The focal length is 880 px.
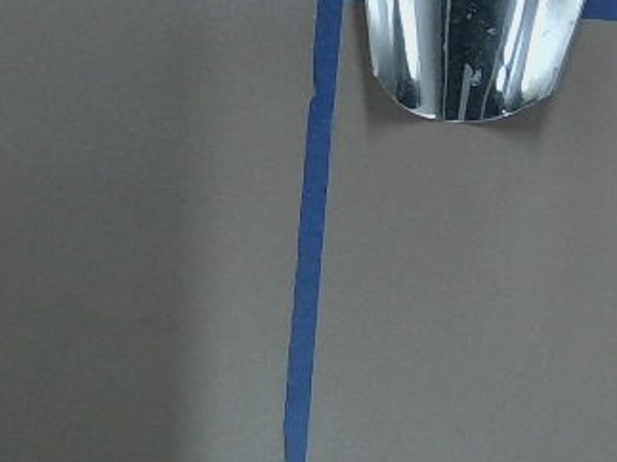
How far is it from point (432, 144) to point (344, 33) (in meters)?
0.06

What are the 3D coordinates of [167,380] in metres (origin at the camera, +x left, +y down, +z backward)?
(0.056, 0.059, -0.353)

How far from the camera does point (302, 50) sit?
345 millimetres

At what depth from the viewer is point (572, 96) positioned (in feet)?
1.13

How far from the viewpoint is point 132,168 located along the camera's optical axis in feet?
1.14

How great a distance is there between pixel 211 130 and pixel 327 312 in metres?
0.09

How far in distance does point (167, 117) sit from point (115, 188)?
0.113ft

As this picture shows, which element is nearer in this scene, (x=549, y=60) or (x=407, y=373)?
(x=549, y=60)

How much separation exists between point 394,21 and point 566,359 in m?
0.15

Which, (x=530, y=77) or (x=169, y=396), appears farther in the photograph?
(x=169, y=396)

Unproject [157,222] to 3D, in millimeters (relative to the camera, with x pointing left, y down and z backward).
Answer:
(59, -3, -349)

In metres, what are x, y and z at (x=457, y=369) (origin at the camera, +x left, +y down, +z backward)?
(-0.059, 0.055, -0.351)

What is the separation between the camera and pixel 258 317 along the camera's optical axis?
1.151 ft

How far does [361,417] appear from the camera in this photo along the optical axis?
352 millimetres

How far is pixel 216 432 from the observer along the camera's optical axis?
0.35 metres

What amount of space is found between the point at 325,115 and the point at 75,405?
0.15 m

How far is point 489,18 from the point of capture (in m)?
0.32

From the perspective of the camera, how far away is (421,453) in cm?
35.3

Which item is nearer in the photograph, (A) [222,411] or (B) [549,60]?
(B) [549,60]

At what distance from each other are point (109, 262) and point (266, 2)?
4.70 inches

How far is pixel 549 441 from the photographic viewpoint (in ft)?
1.15
